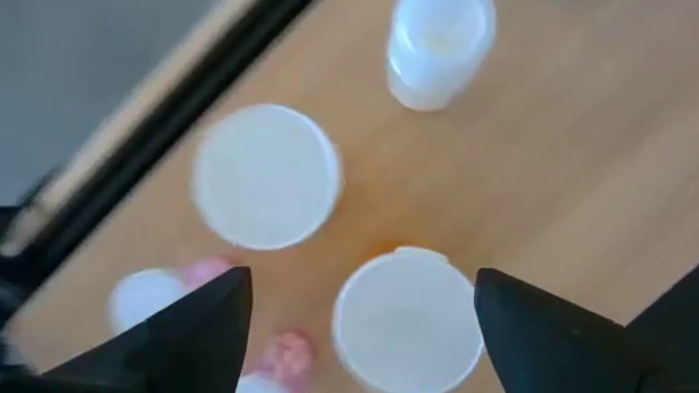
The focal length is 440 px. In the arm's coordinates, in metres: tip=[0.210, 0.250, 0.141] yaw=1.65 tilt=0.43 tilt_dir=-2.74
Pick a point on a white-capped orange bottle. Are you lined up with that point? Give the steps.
White-capped orange bottle: pixel (410, 326)
Where the gripper would land: (370, 277)
Gap right in the image: about 0.012 m
Gap up in the image: about -0.015 m
Image right, in the arm's axes = (cos(yaw), sin(yaw)) = (cos(1.65), sin(1.65)) = (-0.079, 0.997)
Image up, in the arm's axes = (-sin(yaw), cos(yaw)) = (-0.997, -0.079)
Move = gap right * image right + gap up * image up = 0.012 * (-0.079, 0.997) + (-0.015) * (-0.997, -0.079) = (0.014, 0.013) m
Goal = tip + move = (0.210, 0.250) + (0.014, 0.013) = (0.224, 0.263) m
Distance to move = sqrt(0.014^2 + 0.013^2) = 0.019 m
Lined up (within 0.02 m)? 0.019 < 0.02, so yes
